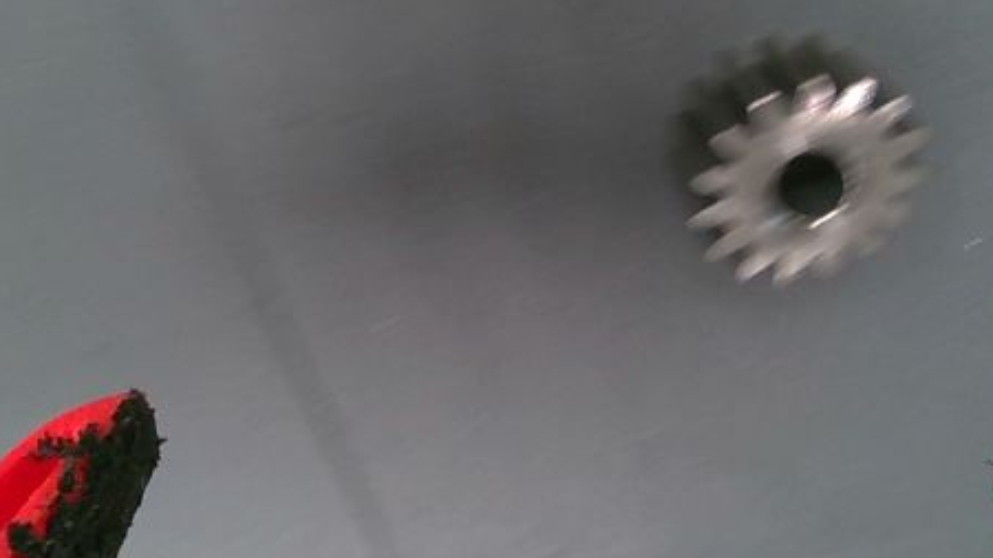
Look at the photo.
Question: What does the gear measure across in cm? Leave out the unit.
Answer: 4.4

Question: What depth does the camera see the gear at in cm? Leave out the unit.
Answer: 18.0

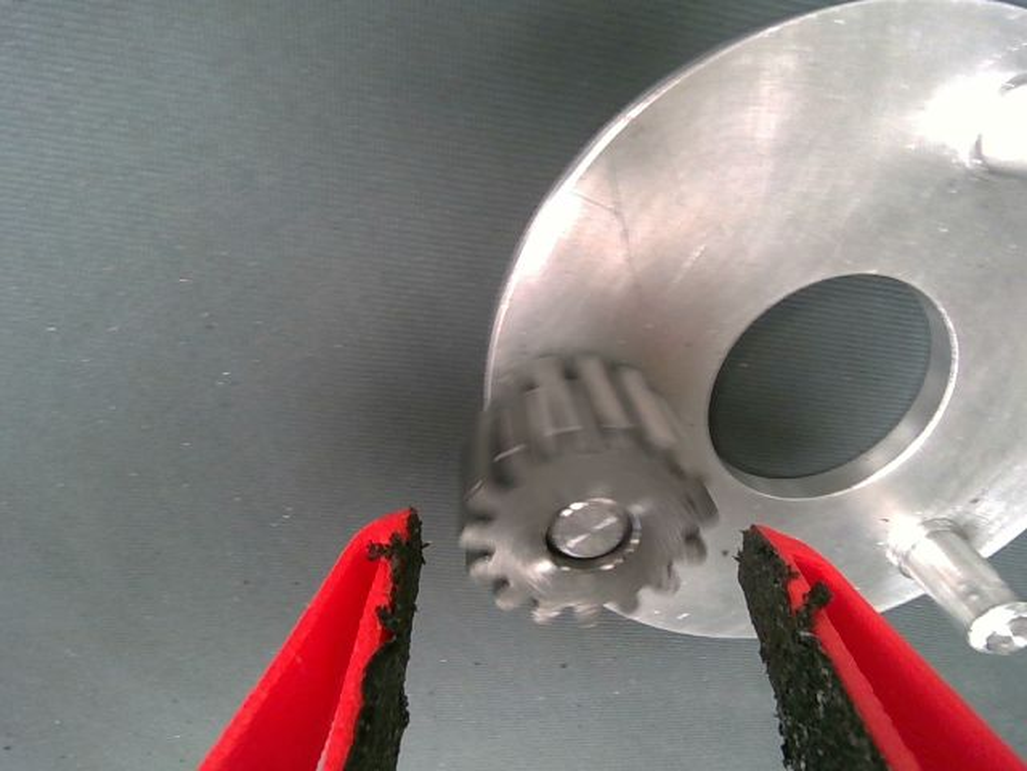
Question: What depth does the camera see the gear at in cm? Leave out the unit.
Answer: 9.3

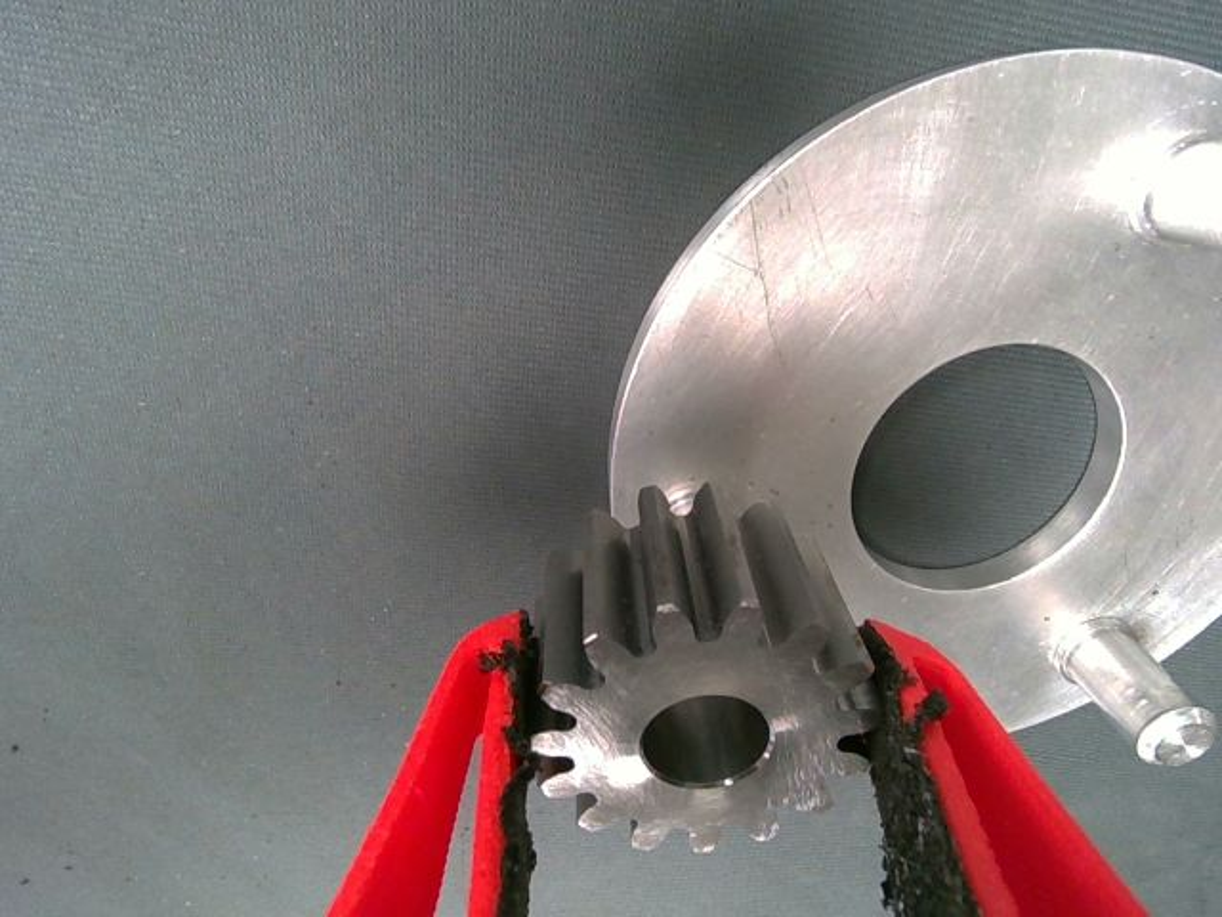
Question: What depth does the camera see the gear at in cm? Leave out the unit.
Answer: 8.2

